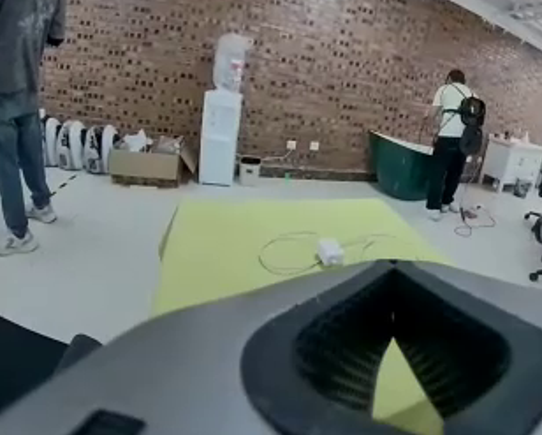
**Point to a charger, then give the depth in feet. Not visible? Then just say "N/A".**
(328, 249), 2 feet

